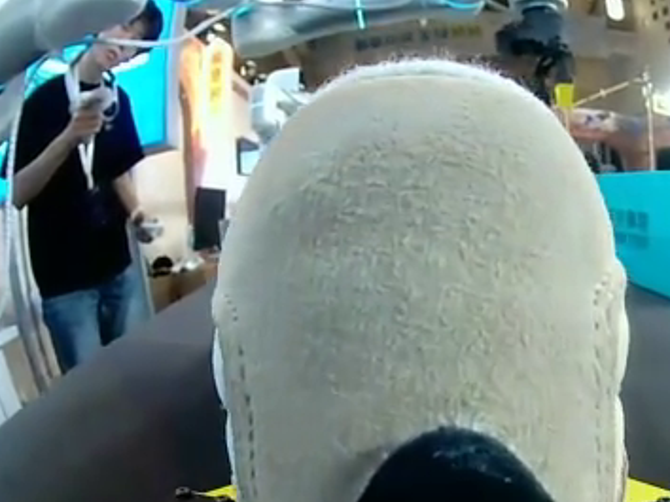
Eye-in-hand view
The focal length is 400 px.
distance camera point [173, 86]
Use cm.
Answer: Depth: 137.6 cm.
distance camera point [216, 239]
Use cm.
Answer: Depth: 220.0 cm.
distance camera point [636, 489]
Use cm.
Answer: Depth: 6.3 cm.
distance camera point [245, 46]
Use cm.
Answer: Depth: 69.4 cm.
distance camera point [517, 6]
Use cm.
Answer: Depth: 53.2 cm.
